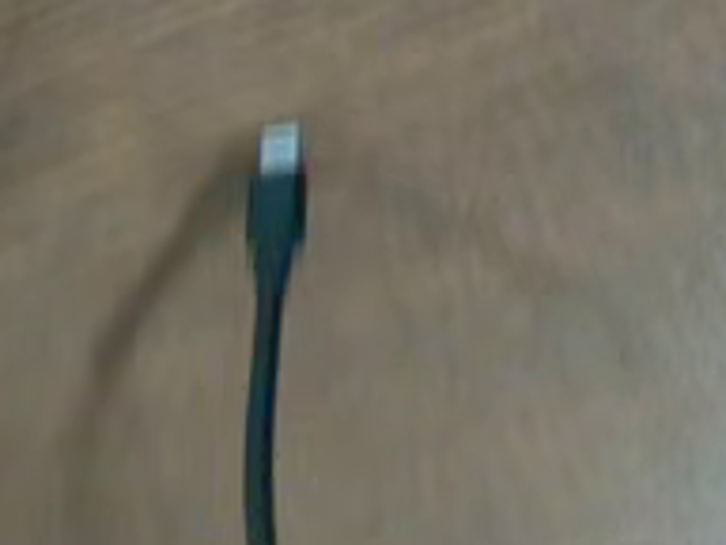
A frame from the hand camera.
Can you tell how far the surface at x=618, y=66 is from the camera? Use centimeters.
22.8 centimeters.

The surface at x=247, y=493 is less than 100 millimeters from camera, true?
No.

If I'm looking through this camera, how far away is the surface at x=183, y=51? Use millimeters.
233 millimeters.

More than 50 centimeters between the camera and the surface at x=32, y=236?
No.

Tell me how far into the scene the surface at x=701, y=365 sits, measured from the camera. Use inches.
9.0 inches.

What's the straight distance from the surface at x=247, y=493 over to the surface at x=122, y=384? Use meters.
0.032 meters.

